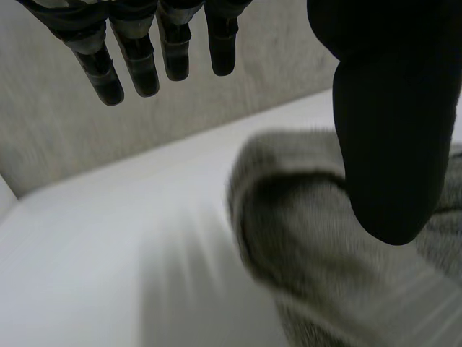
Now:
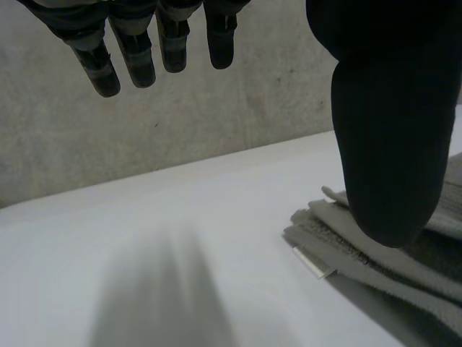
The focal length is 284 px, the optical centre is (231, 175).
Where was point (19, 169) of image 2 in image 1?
[35, 157]
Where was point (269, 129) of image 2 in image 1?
[269, 93]
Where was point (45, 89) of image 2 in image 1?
[44, 77]
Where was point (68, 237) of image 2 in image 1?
[91, 221]
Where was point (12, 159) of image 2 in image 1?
[26, 149]
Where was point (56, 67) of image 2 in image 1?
[51, 54]
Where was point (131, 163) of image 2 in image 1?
[137, 141]
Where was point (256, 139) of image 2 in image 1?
[257, 105]
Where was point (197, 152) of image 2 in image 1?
[199, 124]
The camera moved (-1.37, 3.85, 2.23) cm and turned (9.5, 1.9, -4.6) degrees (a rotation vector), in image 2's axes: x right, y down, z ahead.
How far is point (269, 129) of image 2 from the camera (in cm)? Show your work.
In image 1: (269, 93)
Lens distortion: small
Without the rotation = (269, 93) rotated by (-9.5, -1.9, 4.6) degrees = (263, 145)
Parallax in y = 145 − 129 = 16 px
Pixels from centre = 145 − 175 = -30 px
Depth = (focal length × move down − pixels from centre × move ahead) ÷ parallax = (284 × 3.85 − (-30) × 2.23) ÷ 16 = (1093.4 − (-66.9)) ÷ 16 = 1160.3 ÷ 16 = 72.5 cm
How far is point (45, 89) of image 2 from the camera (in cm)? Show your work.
In image 1: (44, 77)
Lens distortion: small
Without the rotation = (44, 77) rotated by (-9.5, -1.9, 4.6) degrees = (46, 111)
Parallax in y = 111 − 89 = 22 px
Pixels from centre = 111 − 175 = -64 px
Depth = (focal length × move down − pixels from centre × move ahead) ÷ parallax = (284 × 3.85 − (-64) × 2.23) ÷ 22 = (1093.4 − (-142.72)) ÷ 22 = 1236.12 ÷ 22 = 56.2 cm
